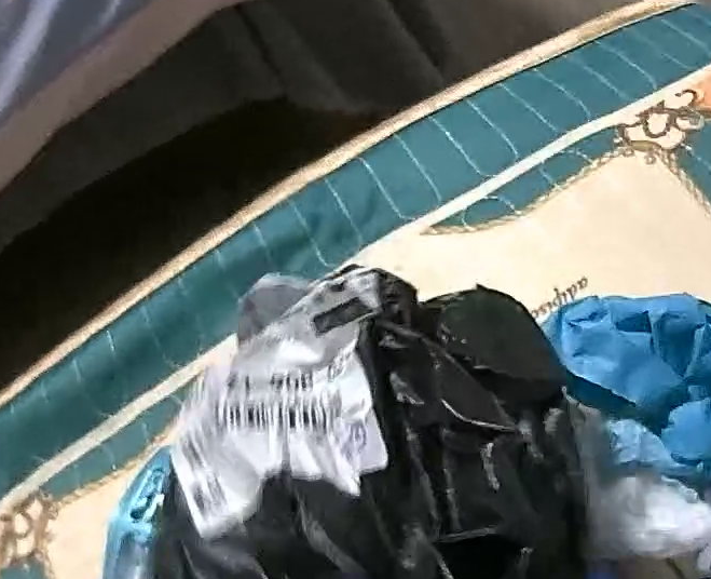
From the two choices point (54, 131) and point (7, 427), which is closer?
point (7, 427)

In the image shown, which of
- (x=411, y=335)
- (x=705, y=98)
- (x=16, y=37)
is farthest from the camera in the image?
(x=16, y=37)

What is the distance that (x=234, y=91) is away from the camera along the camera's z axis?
1.673ft

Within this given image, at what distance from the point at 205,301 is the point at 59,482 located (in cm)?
9.8

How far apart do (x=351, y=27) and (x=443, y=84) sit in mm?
119

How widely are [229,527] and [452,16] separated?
2.661 feet

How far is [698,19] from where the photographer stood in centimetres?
29.3

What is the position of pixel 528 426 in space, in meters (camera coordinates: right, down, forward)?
(0.034, 0.026, 0.125)

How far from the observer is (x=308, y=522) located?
126 millimetres

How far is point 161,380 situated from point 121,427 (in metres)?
0.03

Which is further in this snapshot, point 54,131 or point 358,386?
point 54,131

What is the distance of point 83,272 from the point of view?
2.426 ft

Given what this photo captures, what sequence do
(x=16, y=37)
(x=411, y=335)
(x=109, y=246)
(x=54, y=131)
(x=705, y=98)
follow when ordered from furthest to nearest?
(x=109, y=246) → (x=54, y=131) → (x=16, y=37) → (x=705, y=98) → (x=411, y=335)

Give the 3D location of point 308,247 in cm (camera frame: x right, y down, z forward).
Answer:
(-2.0, -1.8, 27.7)

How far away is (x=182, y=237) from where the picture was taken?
2.314 ft

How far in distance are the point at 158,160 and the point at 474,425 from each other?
779 millimetres

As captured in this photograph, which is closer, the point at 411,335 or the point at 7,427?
the point at 411,335

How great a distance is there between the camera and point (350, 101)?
52.9 centimetres

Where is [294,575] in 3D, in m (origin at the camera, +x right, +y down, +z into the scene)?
(-0.014, 0.056, 0.124)

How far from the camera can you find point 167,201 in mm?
758

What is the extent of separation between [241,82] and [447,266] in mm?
321

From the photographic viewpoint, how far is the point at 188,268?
28.8cm

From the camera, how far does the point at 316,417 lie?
0.453 feet
